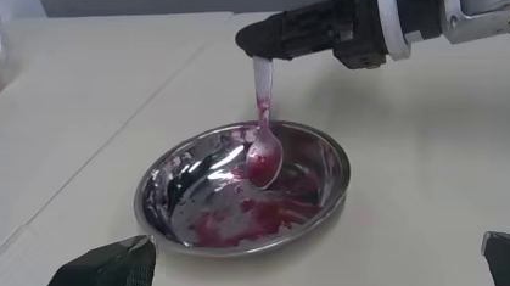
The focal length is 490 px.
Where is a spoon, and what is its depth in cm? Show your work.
Location: (264, 156)
Edge pixels: (264, 59), (264, 188)
Apparent size = 188 - 59 = 129 px
Actual size ≈ 8.9 cm
Distance from the camera = focal length * actual size / apparent size = 490 * 8.9 / 129 = 33.8 cm
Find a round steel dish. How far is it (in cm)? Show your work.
Location: (197, 202)
Edge pixels: (137, 215), (348, 162)
Apparent size = sqrt((348 - 137)^2 + (215 - 162)^2) = 218 px
Actual size ≈ 13.7 cm
Distance from the camera = focal length * actual size / apparent size = 490 * 13.7 / 218 = 30.8 cm
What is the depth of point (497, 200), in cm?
30.1
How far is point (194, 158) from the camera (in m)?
0.352
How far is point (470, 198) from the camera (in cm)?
30.5
